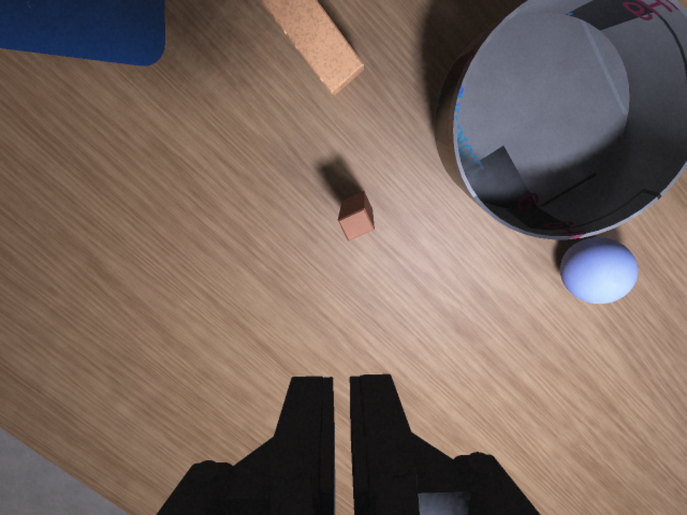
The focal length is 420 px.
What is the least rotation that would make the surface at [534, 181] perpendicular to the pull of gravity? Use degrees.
~0 deg
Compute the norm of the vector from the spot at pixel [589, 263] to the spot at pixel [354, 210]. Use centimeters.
~13.7 centimetres
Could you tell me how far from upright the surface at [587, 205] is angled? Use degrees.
~1 deg
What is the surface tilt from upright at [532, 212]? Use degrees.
~3 deg
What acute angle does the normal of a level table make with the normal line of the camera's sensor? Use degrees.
~20 deg
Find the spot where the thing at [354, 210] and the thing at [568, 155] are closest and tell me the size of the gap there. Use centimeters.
~4.9 centimetres
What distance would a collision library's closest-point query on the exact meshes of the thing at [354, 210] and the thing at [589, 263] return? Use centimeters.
~11.9 centimetres
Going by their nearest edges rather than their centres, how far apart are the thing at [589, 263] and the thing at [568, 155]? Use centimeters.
~2.3 centimetres
